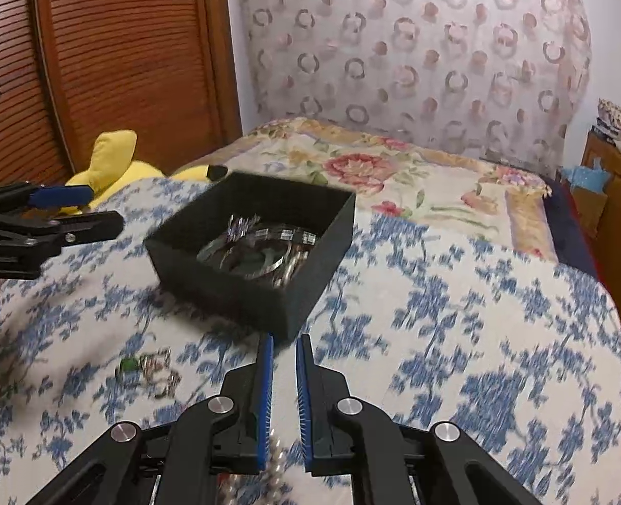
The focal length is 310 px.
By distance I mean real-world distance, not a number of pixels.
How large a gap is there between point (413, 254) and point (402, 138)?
189.8 centimetres

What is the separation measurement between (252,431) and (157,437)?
2.5cm

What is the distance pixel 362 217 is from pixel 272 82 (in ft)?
6.902

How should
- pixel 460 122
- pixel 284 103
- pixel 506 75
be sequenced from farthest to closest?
pixel 284 103 → pixel 460 122 → pixel 506 75

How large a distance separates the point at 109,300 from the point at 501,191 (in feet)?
3.892

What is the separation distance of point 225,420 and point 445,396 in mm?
160

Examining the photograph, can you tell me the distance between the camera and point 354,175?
3.469 ft

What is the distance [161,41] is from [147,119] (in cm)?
31.4

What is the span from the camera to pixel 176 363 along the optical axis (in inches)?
7.74

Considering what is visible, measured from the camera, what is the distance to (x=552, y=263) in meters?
0.265

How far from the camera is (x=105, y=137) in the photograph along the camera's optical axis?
0.552 meters

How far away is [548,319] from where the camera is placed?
212 millimetres

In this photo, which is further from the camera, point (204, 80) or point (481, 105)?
point (481, 105)

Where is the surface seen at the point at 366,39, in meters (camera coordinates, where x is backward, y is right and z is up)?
(-1.621, 0.380, 1.337)

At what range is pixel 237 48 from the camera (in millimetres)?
1878

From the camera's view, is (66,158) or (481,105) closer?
(66,158)

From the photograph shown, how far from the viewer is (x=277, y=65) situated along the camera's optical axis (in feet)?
6.349

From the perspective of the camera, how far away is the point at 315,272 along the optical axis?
0.216 m

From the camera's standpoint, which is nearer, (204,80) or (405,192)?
(405,192)

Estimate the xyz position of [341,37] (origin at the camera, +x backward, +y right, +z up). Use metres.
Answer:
(-1.666, 0.226, 1.380)

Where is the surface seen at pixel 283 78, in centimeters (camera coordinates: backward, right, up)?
(-198.5, -17.1, 123.9)

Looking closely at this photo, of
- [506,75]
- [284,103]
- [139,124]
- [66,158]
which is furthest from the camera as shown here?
[284,103]

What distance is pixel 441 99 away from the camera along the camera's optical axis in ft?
5.499
